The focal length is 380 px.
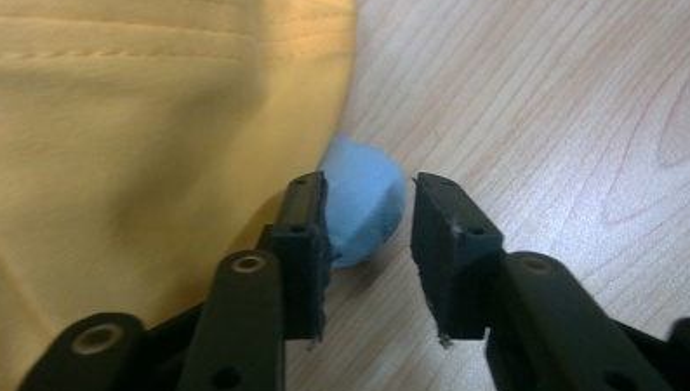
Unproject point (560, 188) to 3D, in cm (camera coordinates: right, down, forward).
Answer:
(7.4, -0.2, 13.2)

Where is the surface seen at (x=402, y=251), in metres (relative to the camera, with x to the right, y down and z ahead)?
(0.020, 0.019, 0.131)

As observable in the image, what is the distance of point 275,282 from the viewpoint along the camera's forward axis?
67mm

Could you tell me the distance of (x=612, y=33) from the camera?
142 millimetres

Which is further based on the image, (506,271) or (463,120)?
(463,120)

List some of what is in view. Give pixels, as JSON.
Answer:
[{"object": "yellow cloth", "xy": [141, 122]}]

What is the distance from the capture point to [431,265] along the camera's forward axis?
88mm

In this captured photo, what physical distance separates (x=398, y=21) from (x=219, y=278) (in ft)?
0.40

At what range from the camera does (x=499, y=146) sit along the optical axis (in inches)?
5.33

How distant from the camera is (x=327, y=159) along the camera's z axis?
4.91 inches

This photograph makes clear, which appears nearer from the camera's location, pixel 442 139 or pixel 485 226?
pixel 485 226

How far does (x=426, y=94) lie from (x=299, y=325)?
9.7cm

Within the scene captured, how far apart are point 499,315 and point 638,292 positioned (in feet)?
0.28

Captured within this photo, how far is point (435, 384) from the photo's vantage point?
0.12 meters

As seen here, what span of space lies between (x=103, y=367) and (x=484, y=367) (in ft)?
0.36

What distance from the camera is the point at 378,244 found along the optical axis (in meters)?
0.11

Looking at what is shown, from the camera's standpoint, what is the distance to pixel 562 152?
0.440ft
